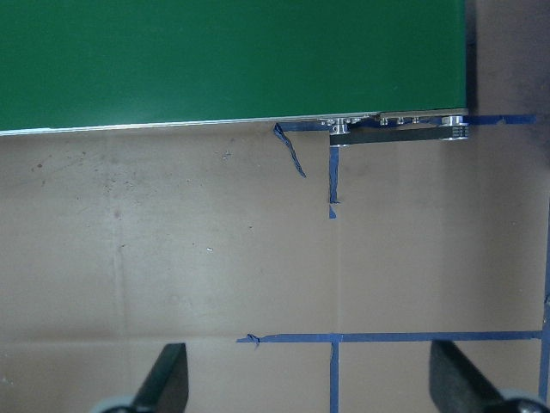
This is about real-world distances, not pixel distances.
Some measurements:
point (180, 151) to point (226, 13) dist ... 0.154 m
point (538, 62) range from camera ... 0.417 m
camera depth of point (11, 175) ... 0.452 m
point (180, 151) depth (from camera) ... 0.442 m
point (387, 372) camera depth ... 0.462 m
